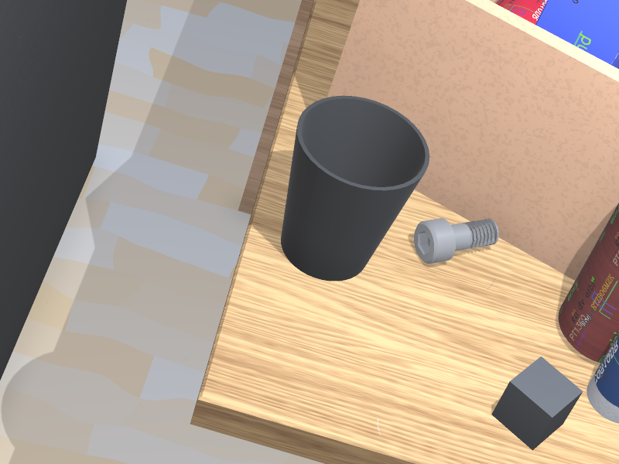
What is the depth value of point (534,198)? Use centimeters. 105.1 centimetres.
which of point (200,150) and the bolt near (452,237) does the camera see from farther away Point (200,150).
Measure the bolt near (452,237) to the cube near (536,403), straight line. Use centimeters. 15.3 centimetres.
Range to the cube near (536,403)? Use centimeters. 93.0 centimetres.
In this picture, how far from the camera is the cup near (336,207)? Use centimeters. 94.9 centimetres.
